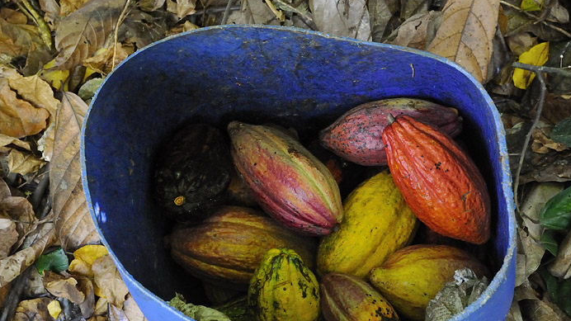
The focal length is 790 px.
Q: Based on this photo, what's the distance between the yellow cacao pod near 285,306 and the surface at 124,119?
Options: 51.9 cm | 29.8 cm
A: 29.8 cm
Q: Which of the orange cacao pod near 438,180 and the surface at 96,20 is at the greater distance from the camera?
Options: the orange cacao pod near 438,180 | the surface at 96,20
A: the surface at 96,20
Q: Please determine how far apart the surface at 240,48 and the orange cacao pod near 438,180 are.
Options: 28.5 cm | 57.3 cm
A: 28.5 cm
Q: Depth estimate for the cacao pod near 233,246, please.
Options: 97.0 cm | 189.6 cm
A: 97.0 cm
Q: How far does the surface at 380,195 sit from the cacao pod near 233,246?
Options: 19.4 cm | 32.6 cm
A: 19.4 cm
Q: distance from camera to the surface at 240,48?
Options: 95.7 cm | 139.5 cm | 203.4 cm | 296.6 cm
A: 95.7 cm
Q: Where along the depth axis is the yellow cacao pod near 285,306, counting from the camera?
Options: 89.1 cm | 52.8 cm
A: 89.1 cm
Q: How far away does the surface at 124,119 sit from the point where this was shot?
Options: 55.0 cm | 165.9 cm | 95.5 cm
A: 95.5 cm
